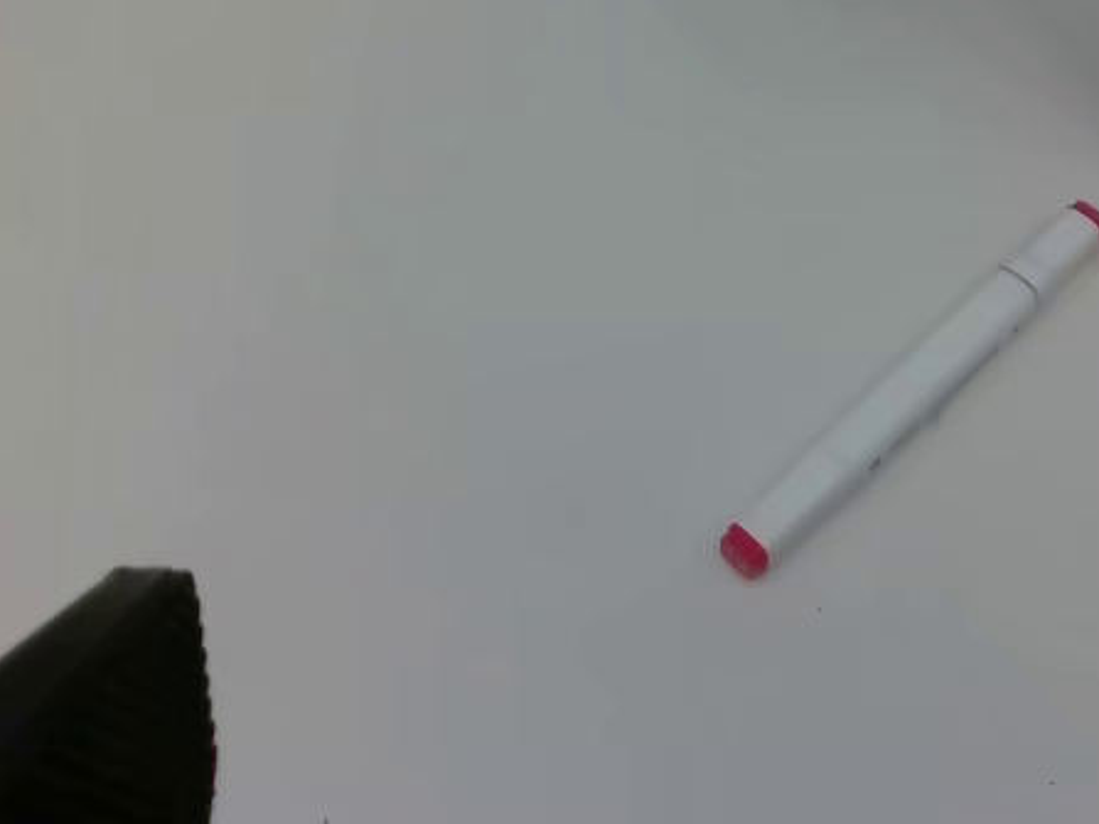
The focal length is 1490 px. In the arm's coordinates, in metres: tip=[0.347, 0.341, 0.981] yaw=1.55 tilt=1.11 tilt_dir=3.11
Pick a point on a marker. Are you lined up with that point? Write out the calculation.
Marker: pixel (913, 389)
Where the gripper would land, going straight down: below the image
Error right in the image ~ 0.074 m
Error up in the image ~ 0.161 m
Image right, in the arm's axes = (cos(yaw), sin(yaw)) = (cos(1.55), sin(1.55)) = (0.021, 1.000)
Image up, in the arm's axes = (-sin(yaw), cos(yaw)) = (-1.000, 0.021)
Move = error right * image right + error up * image up = 0.074 * (0.021, 1.000) + 0.161 * (-1.000, 0.021) = (-0.159, 0.077) m
Target = tip + move = (0.347, 0.341) + (-0.159, 0.077) = (0.188, 0.418) m
Distance to move = sqrt((-0.159)**2 + 0.077**2) = 0.177 m
Lined up (within 0.02 m)? 0.177 >= 0.02, so no
